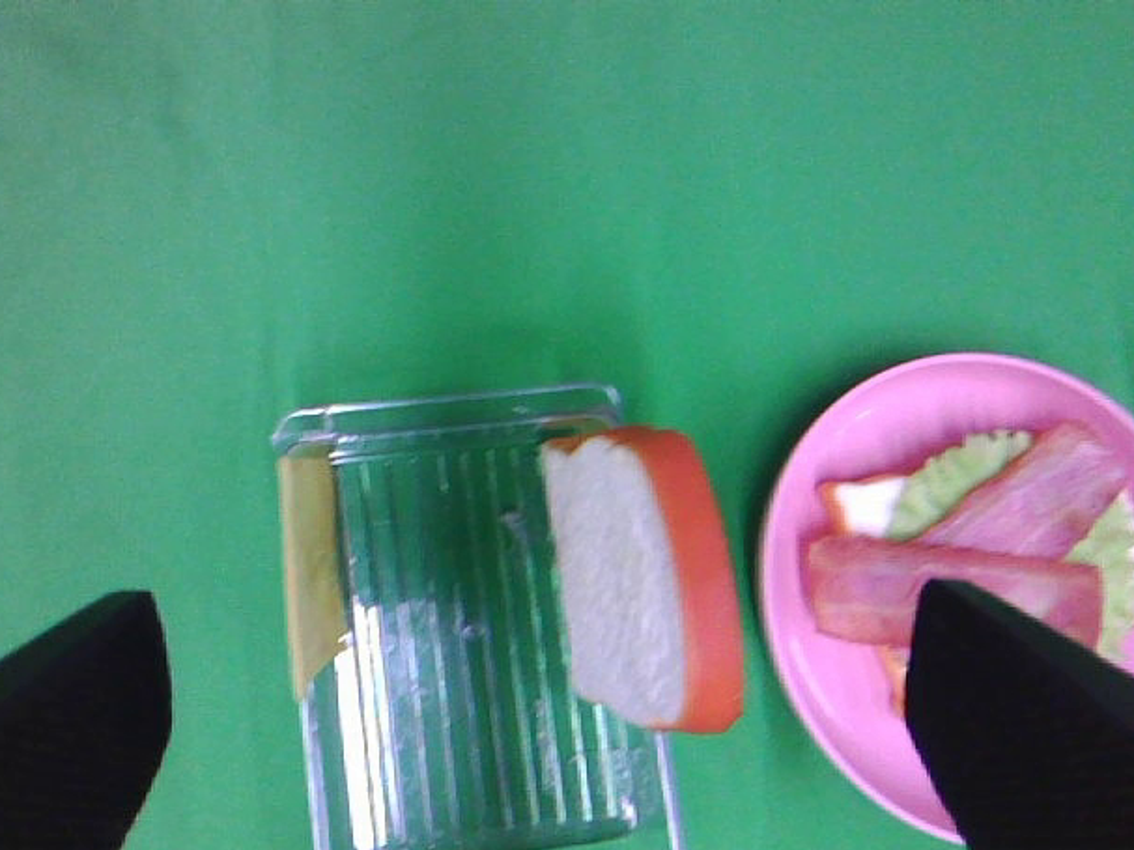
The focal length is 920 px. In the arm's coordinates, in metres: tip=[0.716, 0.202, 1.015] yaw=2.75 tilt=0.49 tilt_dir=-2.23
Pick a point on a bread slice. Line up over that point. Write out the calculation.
Bread slice: at (647, 587)
Where the gripper would land: (431, 548)
Error right in the picture ≈ 0.062 m
Error up in the picture ≈ -0.005 m
Picture right, in the arm's axes = (cos(yaw), sin(yaw)) = (cos(2.75), sin(2.75)) = (-0.924, 0.382)
Picture up, in the arm's axes = (-sin(yaw), cos(yaw)) = (-0.382, -0.924)
Move = error right × picture right + error up × picture up = 0.062 × (-0.924, 0.382) + (-0.005) × (-0.382, -0.924) = (-0.055, 0.028) m
Goal = tip + move = (0.716, 0.202) + (-0.055, 0.028) = (0.661, 0.230) m
Length of the move = √((-0.055)² + 0.028²) = 0.062 m
Lined up to begin with (within 0.02 m)? 0.062 ≥ 0.02, so no
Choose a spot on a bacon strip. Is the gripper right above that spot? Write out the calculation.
Bacon strip: at (867, 580)
Where the gripper would land: (431, 548)
Error right in the picture ≈ 0.181 m
Error up in the picture ≈ -0.009 m
Picture right, in the arm's axes = (cos(yaw), sin(yaw)) = (cos(2.75), sin(2.75)) = (-0.924, 0.382)
Picture up, in the arm's axes = (-sin(yaw), cos(yaw)) = (-0.382, -0.924)
Move = error right × picture right + error up × picture up = 0.181 × (-0.924, 0.382) + (-0.009) × (-0.382, -0.924) = (-0.164, 0.077) m
Goal = tip + move = (0.716, 0.202) + (-0.164, 0.077) = (0.552, 0.279) m
Length of the move = √((-0.164)² + 0.077²) = 0.181 m
Lined up (within 0.02 m)? 0.181 ≥ 0.02, so no
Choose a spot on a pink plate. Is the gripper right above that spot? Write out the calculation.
Pink plate: at (912, 410)
Where the gripper would land: (431, 548)
Error right in the picture ≈ 0.215 m
Error up in the picture ≈ 0.066 m
Picture right, in the arm's axes = (cos(yaw), sin(yaw)) = (cos(2.75), sin(2.75)) = (-0.924, 0.382)
Picture up, in the arm's axes = (-sin(yaw), cos(yaw)) = (-0.382, -0.924)
Move = error right × picture right + error up × picture up = 0.215 × (-0.924, 0.382) + 0.066 × (-0.382, -0.924) = (-0.224, 0.021) m
Goal = tip + move = (0.716, 0.202) + (-0.224, 0.021) = (0.492, 0.223) m
Length of the move = √((-0.224)² + 0.021²) = 0.225 m
Lined up (within 0.02 m)? 0.225 ≥ 0.02, so no
